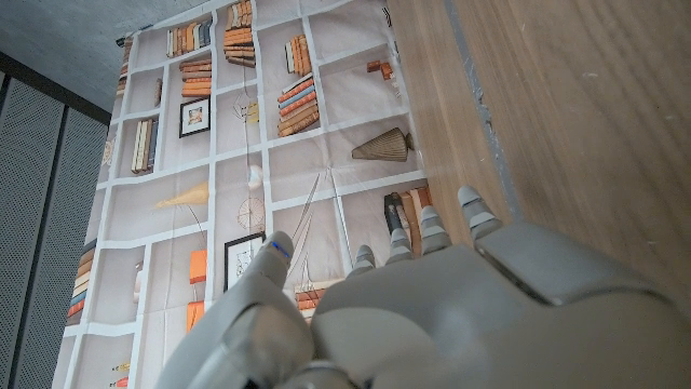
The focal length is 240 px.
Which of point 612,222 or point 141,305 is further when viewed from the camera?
point 141,305

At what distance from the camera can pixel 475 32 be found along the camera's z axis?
23.2 centimetres

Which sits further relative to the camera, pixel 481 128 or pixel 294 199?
pixel 294 199

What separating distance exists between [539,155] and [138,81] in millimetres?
1033

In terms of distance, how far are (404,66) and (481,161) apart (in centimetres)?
36.8

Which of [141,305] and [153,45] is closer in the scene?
[141,305]

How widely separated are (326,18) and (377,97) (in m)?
0.298

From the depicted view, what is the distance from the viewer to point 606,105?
0.405 ft

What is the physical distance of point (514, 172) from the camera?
0.207 metres

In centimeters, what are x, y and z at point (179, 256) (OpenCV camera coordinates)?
(-36.1, 11.5, 54.0)

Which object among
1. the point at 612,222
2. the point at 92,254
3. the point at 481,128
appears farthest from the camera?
the point at 92,254

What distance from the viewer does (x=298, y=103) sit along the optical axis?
1.994ft

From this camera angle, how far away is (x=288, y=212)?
20.64 inches

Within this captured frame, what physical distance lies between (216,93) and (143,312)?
52.9 cm

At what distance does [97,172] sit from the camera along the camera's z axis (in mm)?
1275

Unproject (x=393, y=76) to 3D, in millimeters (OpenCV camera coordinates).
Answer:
(127, -275, 576)

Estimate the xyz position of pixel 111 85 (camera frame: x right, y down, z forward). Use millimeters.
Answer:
(-1160, -535, 1218)

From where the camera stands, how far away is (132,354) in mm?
490

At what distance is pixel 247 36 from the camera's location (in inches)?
28.31

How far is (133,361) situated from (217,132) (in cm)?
49.5

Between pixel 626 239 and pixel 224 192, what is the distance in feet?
2.021

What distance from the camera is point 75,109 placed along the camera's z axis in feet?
4.040

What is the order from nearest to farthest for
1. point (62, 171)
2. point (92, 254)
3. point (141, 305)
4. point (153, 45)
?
1. point (141, 305)
2. point (92, 254)
3. point (153, 45)
4. point (62, 171)
